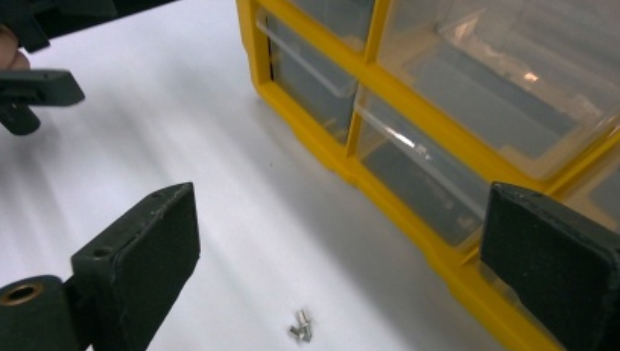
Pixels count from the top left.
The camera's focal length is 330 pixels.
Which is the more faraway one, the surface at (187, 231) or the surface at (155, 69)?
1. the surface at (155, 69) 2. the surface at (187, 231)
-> 1.
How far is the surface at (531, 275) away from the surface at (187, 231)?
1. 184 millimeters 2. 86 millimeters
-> 2.
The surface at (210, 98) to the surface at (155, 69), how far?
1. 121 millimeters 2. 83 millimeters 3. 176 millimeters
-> 2.
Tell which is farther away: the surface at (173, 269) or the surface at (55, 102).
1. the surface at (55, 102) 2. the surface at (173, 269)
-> 1.
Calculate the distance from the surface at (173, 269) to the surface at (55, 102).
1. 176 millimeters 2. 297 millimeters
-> 1.
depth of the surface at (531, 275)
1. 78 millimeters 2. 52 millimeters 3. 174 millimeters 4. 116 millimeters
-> 1.
